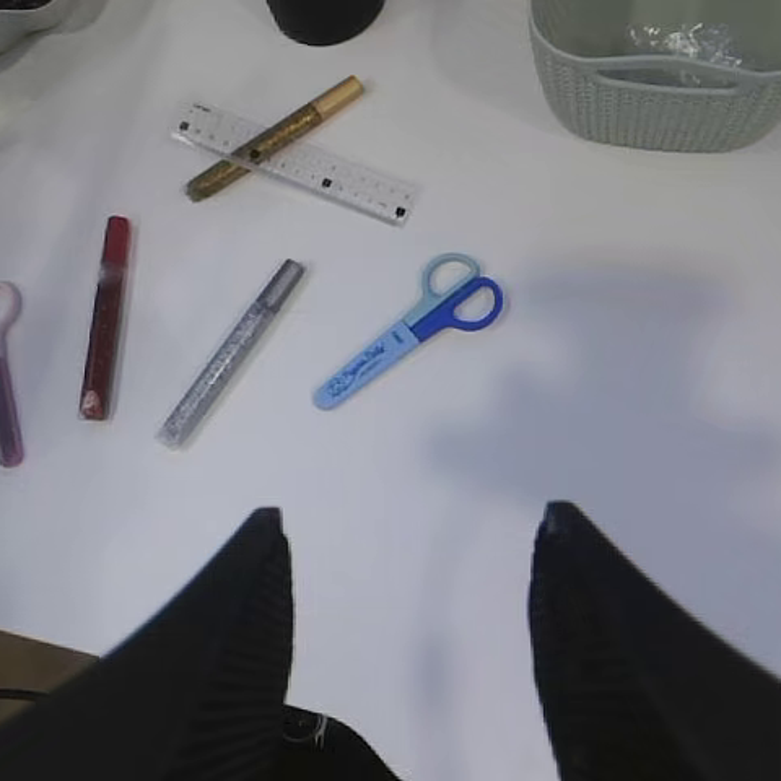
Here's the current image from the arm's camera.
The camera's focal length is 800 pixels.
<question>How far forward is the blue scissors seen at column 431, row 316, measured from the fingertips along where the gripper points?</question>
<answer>321mm</answer>
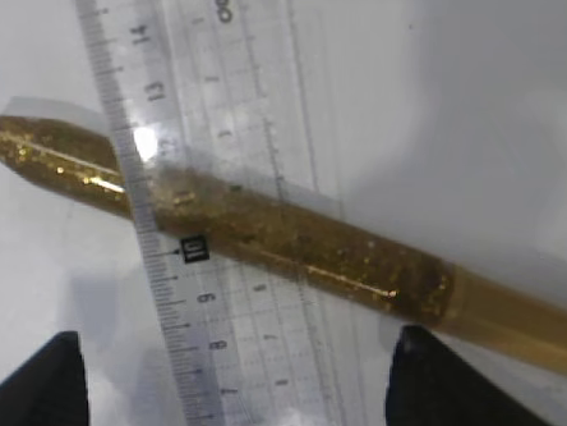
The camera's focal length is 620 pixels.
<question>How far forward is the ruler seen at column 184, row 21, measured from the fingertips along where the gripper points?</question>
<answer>15mm</answer>
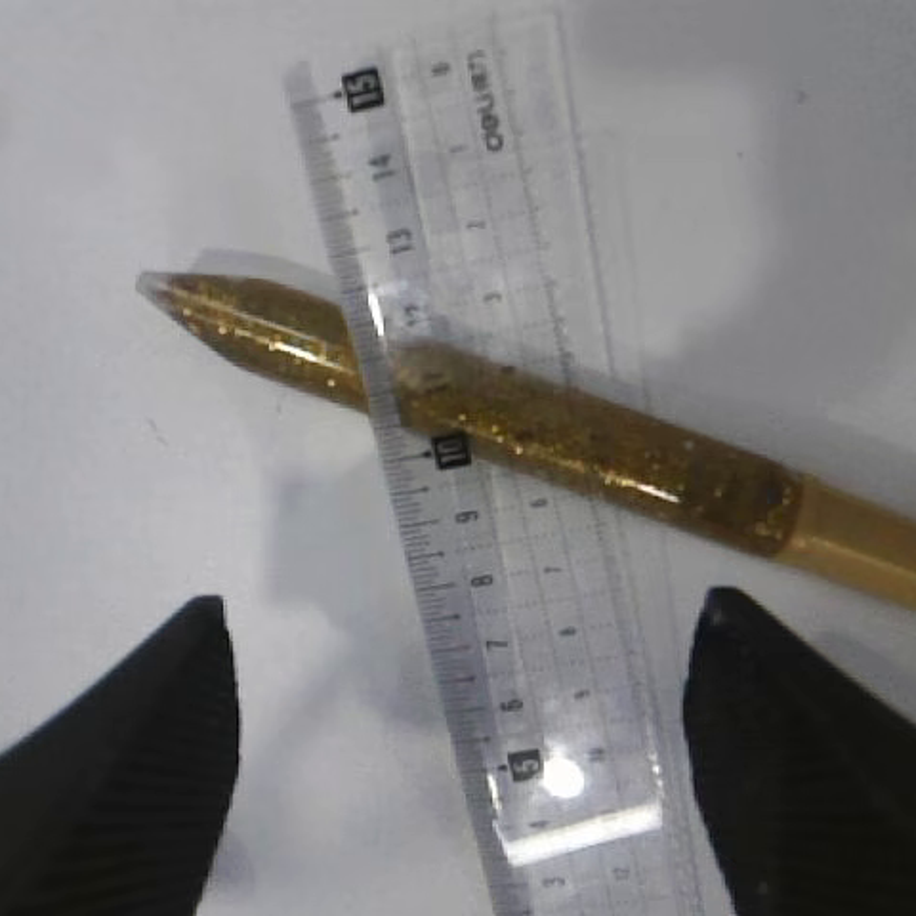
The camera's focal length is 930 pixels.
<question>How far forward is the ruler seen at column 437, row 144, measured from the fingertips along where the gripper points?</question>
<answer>29mm</answer>
